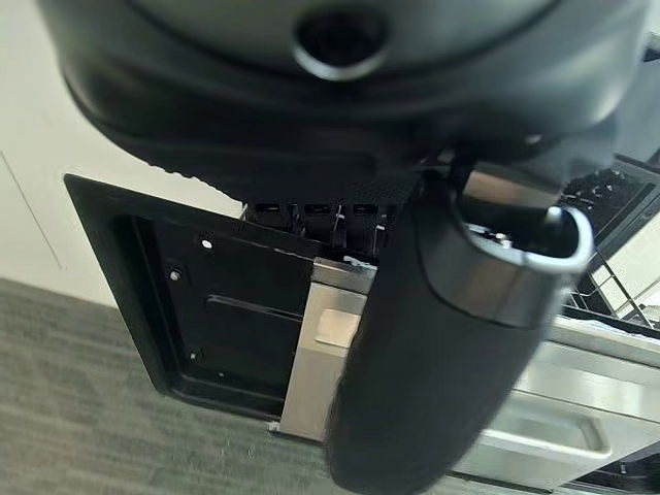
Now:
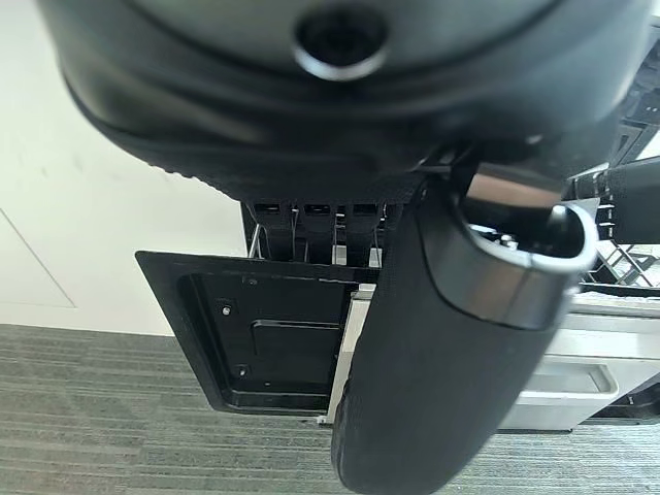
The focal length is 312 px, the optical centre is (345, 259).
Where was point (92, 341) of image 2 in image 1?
[70, 307]
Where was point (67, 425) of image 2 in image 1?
[25, 389]
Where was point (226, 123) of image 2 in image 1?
on the gripper
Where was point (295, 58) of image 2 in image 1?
on the gripper
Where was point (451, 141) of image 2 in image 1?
on the gripper
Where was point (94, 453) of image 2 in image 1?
[45, 423]
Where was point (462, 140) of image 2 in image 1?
on the gripper
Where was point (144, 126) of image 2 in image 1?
on the gripper
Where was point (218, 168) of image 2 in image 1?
on the gripper
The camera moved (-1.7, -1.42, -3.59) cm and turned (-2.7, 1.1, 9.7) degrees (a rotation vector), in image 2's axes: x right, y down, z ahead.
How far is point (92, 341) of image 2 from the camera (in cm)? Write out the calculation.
In image 1: (70, 307)
Lens distortion: small
With the camera's turn undone = (70, 307) rotated by (2.7, -1.1, -9.7) degrees = (73, 339)
Parallax in x = 73 − 92 = -19 px
Pixels from centre = 73 − 345 = -272 px
Depth = (focal length × move right − pixels from centre × move ahead) / parallax = (312 × (-1.7) − (-272) × (-3.59)) / (-19) = (-530.4 − 976.48) / (-19) = -1506.88 / (-19) = 79.3 cm
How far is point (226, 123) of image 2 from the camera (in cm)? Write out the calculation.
In image 1: it moves with the camera, so can't triangulate
Estimated depth ≈ 4.9 cm
